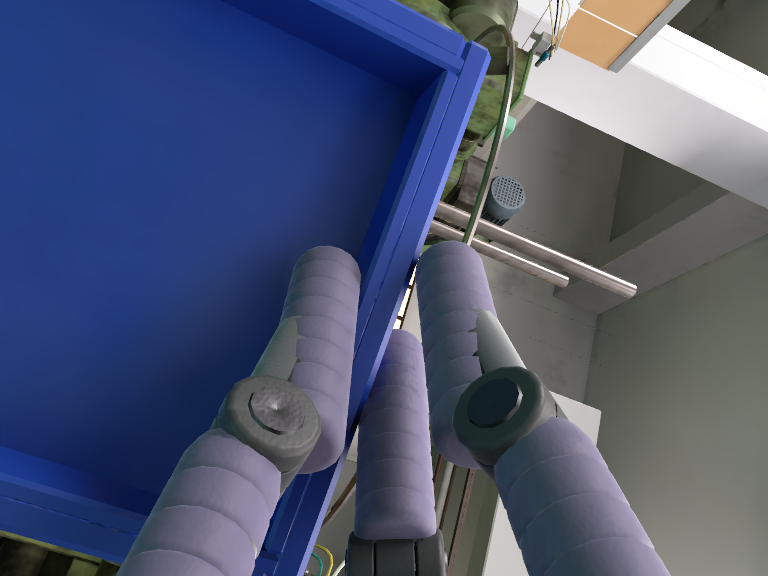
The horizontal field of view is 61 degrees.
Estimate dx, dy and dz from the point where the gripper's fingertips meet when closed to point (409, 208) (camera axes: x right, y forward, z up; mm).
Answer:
(4, 2, 25)

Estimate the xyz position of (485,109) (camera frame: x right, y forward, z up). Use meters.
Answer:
(0.466, 3.005, 0.820)

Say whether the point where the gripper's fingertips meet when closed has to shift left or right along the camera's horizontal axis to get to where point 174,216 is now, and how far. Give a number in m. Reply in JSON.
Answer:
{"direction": "left", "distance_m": 0.045}

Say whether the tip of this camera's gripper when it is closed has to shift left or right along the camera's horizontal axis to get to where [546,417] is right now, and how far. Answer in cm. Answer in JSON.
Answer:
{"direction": "right", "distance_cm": 2.0}

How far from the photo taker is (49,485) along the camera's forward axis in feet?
0.370

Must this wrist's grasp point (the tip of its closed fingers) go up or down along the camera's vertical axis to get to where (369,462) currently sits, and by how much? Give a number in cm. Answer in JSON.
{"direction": "down", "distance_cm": 2.2}

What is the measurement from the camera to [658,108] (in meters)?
5.104

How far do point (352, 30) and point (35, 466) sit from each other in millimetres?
105

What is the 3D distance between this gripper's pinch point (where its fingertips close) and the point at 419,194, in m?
0.028

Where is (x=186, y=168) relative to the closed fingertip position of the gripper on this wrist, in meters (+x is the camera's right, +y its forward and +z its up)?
(-0.043, 0.010, 0.034)

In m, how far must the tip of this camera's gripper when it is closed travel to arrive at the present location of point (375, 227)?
0.024

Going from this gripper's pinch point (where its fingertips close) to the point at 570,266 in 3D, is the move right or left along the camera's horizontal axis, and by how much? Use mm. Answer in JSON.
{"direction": "right", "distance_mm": 266}

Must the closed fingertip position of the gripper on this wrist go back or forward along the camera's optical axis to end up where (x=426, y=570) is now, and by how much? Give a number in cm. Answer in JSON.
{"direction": "back", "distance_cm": 2.5}

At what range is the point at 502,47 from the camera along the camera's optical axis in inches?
29.44

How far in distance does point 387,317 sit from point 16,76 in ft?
0.292

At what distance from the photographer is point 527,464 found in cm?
7.9

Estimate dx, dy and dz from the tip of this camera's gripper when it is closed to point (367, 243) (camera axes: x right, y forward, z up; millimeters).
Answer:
(-5, 12, 18)

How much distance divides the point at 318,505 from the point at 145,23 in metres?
0.106

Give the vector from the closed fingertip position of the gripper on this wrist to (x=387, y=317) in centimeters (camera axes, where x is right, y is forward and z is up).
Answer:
(0.0, -0.1, 0.3)

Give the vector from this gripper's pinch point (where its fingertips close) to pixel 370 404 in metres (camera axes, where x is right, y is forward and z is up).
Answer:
(-0.004, -0.003, -0.014)
